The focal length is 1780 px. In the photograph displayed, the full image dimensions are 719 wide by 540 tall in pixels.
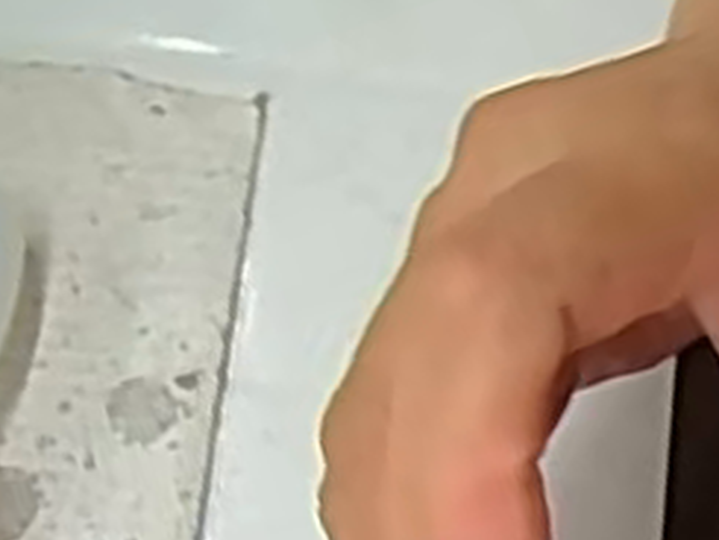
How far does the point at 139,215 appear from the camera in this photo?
13.17 inches

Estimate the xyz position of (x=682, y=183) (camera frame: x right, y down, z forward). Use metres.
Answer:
(0.036, -0.010, 0.205)

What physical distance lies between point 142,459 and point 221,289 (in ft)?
0.117

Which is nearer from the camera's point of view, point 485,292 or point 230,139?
point 485,292

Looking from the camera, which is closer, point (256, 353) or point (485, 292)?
point (485, 292)

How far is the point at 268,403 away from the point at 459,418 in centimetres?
13.8

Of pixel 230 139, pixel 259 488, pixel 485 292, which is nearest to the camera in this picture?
pixel 485 292

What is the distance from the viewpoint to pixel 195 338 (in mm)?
324

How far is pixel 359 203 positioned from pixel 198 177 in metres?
0.031

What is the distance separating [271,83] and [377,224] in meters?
0.038

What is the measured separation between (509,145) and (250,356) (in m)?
0.111

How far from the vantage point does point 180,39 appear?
35.7 cm

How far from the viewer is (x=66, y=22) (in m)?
0.356

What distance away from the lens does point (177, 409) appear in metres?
0.318

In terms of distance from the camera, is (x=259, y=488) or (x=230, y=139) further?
(x=230, y=139)

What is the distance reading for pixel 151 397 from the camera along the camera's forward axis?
319 millimetres

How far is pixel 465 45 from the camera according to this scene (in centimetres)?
35.9

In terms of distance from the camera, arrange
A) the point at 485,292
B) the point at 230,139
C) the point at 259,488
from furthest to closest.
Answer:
the point at 230,139 > the point at 259,488 > the point at 485,292

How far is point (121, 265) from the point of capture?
331mm

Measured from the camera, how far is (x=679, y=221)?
20.2cm

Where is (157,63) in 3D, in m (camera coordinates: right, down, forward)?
(-0.040, -0.041, 0.352)

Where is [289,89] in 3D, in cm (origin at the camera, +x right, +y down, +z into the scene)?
(-1.4, -3.6, 35.0)

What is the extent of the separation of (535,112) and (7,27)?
0.163 metres
